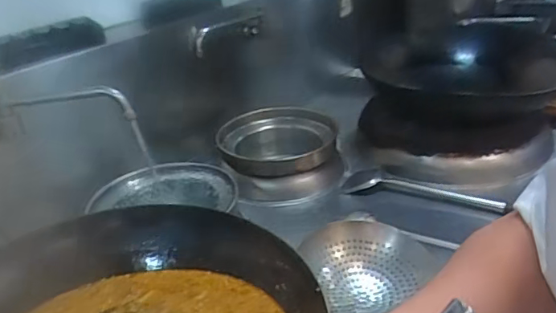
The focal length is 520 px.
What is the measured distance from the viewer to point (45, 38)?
1.176 metres

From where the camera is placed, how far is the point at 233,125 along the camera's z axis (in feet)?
4.913

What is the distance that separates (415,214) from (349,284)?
27.0cm

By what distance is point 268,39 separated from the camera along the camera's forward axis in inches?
62.95

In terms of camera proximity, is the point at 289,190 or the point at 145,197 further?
the point at 289,190

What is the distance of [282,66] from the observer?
5.624 feet

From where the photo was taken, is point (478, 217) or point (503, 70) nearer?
point (478, 217)

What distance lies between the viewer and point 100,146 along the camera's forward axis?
140.2 cm

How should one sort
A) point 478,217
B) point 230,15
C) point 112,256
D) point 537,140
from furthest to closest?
point 230,15 → point 537,140 → point 478,217 → point 112,256

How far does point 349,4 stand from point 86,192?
106.2 cm

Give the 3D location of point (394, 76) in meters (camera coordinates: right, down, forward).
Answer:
(0.334, -0.230, 1.495)

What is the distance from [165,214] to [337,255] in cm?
36.2

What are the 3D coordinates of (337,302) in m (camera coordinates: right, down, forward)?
(0.112, 0.278, 0.986)

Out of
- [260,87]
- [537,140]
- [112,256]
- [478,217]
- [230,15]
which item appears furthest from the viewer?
[260,87]

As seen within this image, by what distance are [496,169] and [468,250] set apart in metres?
0.906

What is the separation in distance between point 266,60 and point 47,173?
0.730 m

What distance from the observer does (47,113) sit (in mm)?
1222

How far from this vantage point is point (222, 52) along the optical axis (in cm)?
152.7

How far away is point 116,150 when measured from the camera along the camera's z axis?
1.445m

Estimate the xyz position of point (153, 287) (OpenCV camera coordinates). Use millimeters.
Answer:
(-198, 209, 828)

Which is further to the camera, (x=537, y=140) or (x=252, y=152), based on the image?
(x=252, y=152)

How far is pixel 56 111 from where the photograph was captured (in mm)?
1226

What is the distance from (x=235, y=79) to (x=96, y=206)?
659 millimetres
